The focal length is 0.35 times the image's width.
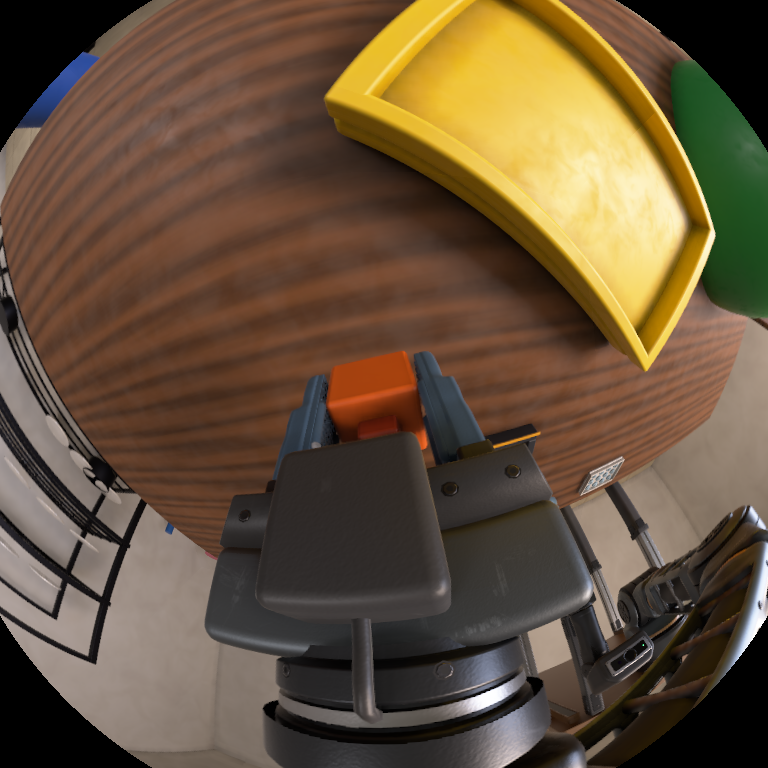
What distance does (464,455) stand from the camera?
83 mm

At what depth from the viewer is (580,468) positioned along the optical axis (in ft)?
1.76

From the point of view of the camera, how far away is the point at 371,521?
1.56 inches

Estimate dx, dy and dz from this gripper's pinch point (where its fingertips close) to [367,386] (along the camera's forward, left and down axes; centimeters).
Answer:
(-2.5, 0.2, 0.2)

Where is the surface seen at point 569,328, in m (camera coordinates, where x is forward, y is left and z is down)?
(0.323, -0.269, -0.081)

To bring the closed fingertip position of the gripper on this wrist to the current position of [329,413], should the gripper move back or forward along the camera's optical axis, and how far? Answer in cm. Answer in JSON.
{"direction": "back", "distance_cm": 2.8}

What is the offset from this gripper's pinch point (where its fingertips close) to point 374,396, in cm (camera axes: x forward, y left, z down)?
(-3.1, -0.2, 0.6)

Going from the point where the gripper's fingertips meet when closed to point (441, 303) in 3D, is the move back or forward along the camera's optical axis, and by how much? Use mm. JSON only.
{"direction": "forward", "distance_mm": 139}

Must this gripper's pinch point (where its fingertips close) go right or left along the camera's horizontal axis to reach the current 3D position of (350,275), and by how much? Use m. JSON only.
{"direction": "left", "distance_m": 0.030}

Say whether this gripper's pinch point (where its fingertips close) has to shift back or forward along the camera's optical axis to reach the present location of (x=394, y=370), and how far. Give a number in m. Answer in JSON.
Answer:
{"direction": "back", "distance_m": 0.018}

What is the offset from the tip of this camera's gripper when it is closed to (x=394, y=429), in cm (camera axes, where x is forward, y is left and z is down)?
(-3.5, -1.1, 2.1)

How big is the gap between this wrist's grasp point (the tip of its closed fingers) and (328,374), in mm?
192

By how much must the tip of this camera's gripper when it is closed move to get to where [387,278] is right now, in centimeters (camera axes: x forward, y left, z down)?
(12.0, -1.0, -11.4)

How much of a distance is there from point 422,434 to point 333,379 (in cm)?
5.7

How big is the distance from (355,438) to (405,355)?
0.05 metres

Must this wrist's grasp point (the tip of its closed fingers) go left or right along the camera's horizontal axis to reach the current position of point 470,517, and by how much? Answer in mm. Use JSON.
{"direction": "right", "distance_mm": 27}

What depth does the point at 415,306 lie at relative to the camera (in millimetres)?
298

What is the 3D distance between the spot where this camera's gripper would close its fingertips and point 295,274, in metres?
0.18

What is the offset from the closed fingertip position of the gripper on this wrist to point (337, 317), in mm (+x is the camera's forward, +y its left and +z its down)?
(140, 47, -75)

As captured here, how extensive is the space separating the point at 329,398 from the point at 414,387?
4.2 centimetres
